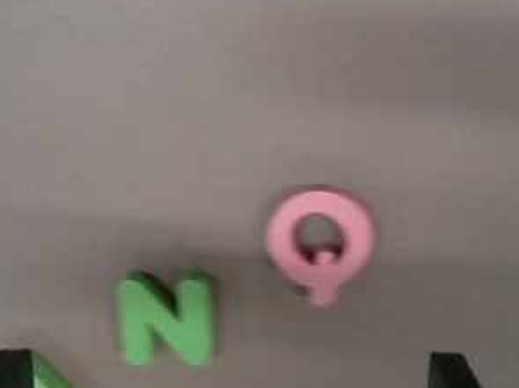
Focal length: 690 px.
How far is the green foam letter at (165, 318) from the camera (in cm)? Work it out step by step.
Physical span ≈ 3.1 cm
Edge pixels: (119, 318), (211, 318)
Span in pixels = 211 - 119 = 92 px
Depth = focal length · physical span / span in pixels = 690 · 3.1 / 92 = 23.2 cm
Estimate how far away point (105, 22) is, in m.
0.22
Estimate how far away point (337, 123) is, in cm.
22.1
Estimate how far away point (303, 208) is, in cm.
22.0
